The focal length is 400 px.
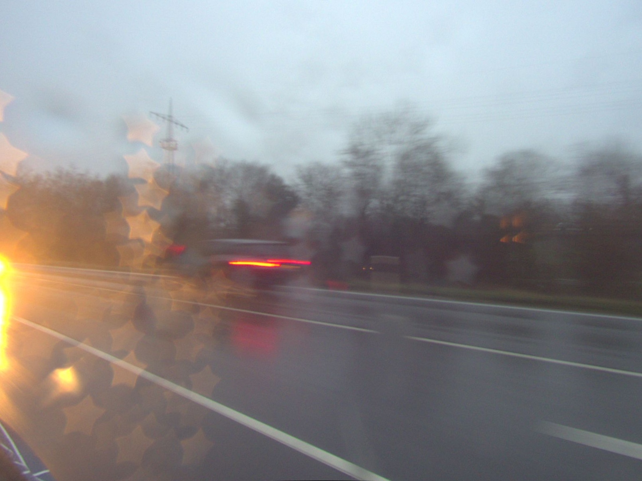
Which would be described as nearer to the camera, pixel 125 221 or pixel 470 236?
pixel 470 236

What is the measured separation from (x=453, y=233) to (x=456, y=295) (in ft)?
35.9

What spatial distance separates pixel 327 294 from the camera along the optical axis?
413 inches

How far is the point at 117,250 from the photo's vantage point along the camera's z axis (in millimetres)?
37778

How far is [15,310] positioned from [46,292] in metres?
3.87

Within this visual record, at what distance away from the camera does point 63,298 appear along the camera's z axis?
35.4ft

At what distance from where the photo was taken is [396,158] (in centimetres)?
2625

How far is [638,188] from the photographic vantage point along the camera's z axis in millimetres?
18418

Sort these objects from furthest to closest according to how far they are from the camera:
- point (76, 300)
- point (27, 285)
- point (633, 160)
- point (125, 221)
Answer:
point (125, 221) → point (633, 160) → point (27, 285) → point (76, 300)

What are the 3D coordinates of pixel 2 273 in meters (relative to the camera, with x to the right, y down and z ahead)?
(-17.26, 1.72, 21.93)

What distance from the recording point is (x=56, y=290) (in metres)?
12.5

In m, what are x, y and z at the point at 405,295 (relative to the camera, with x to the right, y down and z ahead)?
(2.16, 1.36, 10.21)

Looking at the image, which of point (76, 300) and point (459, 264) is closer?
point (76, 300)

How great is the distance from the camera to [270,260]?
31.7ft

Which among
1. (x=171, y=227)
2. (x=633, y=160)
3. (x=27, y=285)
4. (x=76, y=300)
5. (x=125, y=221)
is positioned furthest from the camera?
(x=125, y=221)

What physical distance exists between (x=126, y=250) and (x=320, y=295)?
34.5 metres

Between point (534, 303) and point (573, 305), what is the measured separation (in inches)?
33.3

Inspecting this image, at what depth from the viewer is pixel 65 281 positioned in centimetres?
1607

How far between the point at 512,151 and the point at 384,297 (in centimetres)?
2195

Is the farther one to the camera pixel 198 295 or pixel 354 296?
pixel 198 295

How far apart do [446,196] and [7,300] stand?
59.2 ft

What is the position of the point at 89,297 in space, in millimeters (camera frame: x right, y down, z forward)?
(-6188, 1487, 10785)

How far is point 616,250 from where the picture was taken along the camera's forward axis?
13812mm
